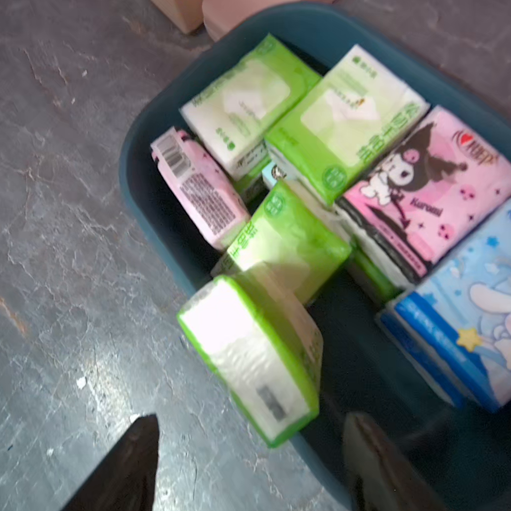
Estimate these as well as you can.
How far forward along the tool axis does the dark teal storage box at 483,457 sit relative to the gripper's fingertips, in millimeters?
Around 26 mm forward.
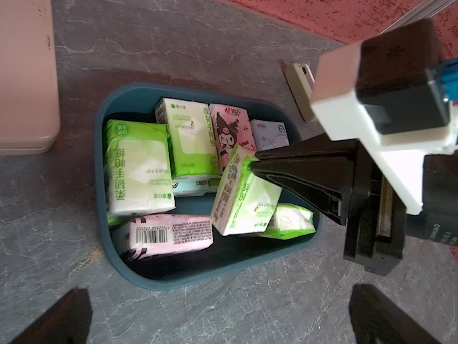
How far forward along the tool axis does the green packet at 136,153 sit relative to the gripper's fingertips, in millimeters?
Around 137 mm forward.
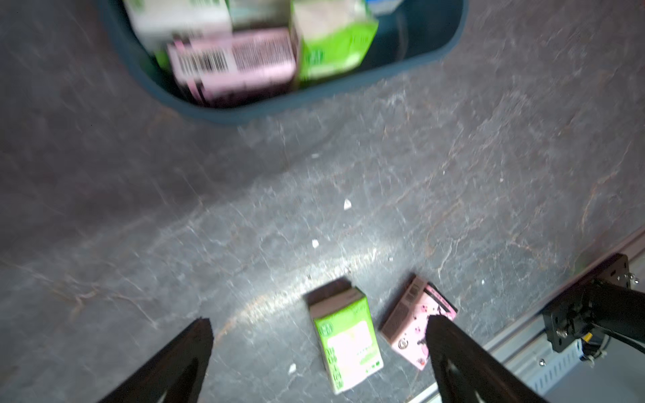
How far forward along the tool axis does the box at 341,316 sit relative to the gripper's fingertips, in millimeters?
Around 74 mm forward.
